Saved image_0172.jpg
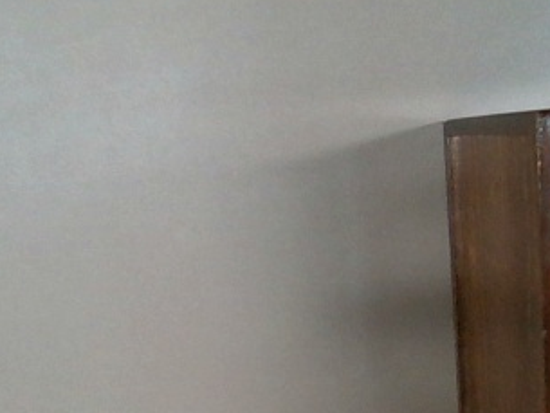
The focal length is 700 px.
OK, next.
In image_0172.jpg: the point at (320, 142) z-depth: 567 mm
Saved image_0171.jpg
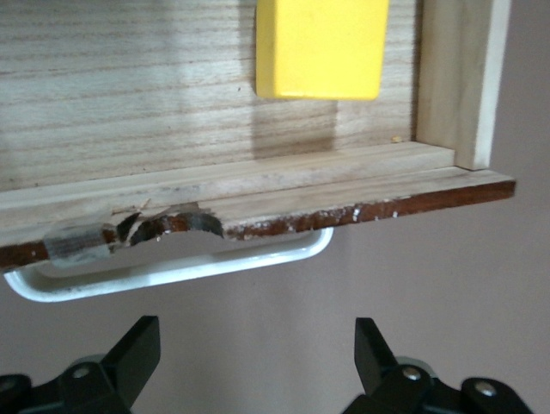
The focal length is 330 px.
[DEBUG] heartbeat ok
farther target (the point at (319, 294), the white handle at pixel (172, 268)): The point at (319, 294)
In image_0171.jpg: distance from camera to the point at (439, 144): 193 mm
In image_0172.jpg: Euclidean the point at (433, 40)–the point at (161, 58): 213 mm
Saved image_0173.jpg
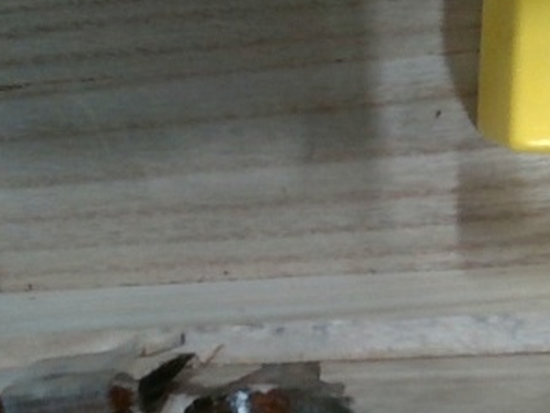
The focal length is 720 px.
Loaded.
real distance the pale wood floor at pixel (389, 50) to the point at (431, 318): 74 mm
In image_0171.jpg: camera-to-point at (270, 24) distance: 140 mm
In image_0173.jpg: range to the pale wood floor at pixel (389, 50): 179 mm
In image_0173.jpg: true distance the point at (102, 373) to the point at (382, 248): 85 mm
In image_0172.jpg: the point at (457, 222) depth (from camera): 547 mm
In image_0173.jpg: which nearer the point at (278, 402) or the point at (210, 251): The point at (278, 402)
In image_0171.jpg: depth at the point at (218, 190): 158 mm
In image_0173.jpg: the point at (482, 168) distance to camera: 180 mm
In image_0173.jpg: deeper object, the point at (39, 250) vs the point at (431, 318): The point at (39, 250)
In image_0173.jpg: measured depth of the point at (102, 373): 127 mm
